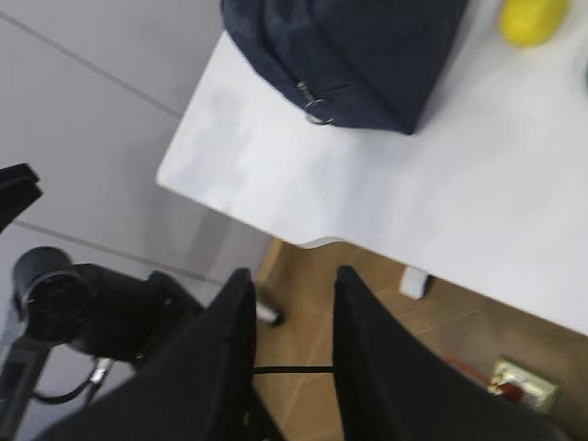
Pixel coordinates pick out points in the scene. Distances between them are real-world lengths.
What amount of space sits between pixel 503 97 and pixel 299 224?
24.2cm

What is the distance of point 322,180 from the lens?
51.5 centimetres

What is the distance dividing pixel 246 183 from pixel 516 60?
0.36 metres

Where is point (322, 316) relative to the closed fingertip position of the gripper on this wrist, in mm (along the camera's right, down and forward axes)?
(95, 369, 1459)

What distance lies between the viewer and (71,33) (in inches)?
45.78

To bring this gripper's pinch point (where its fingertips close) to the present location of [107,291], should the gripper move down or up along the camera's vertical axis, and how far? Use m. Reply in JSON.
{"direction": "down", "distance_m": 0.079}

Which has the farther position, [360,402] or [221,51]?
[221,51]

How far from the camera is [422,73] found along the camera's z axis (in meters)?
0.43

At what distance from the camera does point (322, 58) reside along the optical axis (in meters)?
0.38

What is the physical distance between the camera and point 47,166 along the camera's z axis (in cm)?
120.5

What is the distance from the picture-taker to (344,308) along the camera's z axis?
0.314 feet

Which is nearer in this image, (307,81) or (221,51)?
(307,81)

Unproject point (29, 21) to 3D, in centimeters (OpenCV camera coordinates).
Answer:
(-64.5, -44.2, 110.0)

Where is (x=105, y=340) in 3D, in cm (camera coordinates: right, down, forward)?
(-22.7, 16.3, 54.1)

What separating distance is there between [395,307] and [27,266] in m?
1.09

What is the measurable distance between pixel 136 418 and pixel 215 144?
68.8 cm

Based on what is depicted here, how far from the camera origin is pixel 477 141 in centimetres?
39.5

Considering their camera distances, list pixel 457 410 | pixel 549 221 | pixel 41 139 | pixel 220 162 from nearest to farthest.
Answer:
pixel 457 410
pixel 549 221
pixel 220 162
pixel 41 139

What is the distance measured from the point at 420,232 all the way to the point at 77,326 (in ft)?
1.28

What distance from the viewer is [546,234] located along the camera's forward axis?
32.6cm

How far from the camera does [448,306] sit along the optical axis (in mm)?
1261

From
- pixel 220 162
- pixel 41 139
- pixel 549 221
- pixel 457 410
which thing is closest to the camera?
pixel 457 410

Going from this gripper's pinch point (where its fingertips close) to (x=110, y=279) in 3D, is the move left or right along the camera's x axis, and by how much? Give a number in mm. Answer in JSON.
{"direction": "left", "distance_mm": 226}

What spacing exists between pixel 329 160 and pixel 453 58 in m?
0.17

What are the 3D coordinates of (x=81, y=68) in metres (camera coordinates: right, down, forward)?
(-0.567, -0.357, 1.200)

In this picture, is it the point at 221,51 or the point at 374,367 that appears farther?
the point at 221,51

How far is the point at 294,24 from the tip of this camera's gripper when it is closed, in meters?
0.29
